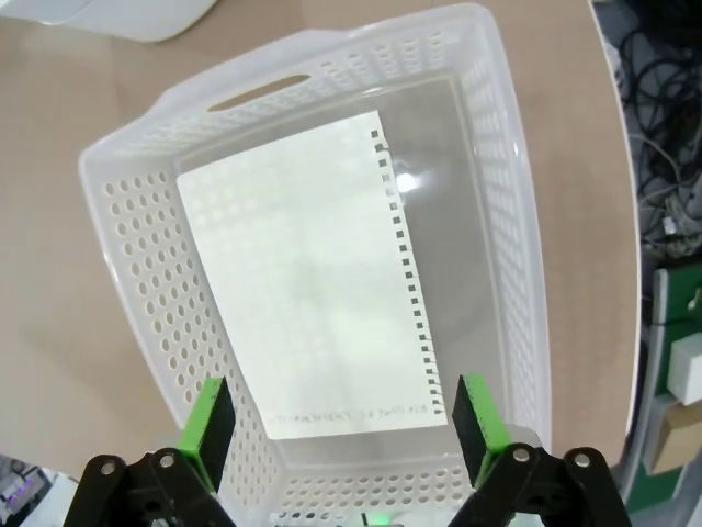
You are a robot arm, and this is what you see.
Operator: Give me the depth of the white basket at (122, 220). [mm] Roughly is fine. Number only.
Robot: 197
Operator: So how far away from us is the surface at (484, 313) in this picture? [mm] Roughly is fine. Number only.
Robot: 237
Operator: Of the surface at (463, 122) and the surface at (98, 502), which sits deeper in the scene?
Robot: surface at (463, 122)
Operator: Is the surface at (513, 31) set back farther from the camera than the surface at (42, 59)?
Robot: no
